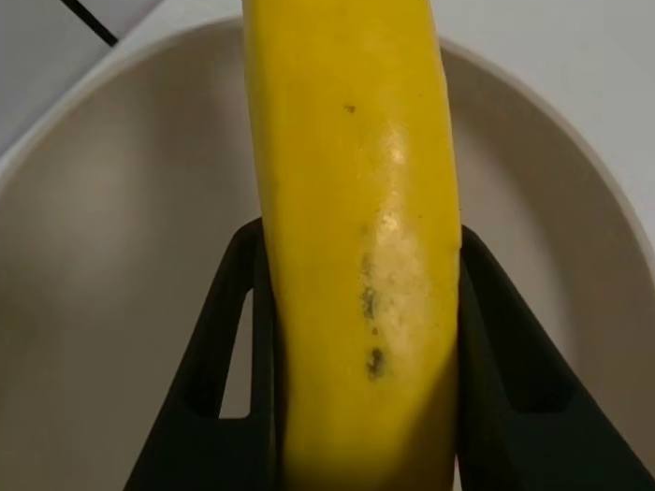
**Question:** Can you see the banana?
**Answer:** Yes.

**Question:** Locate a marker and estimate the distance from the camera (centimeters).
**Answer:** There isn't a marker in this view.

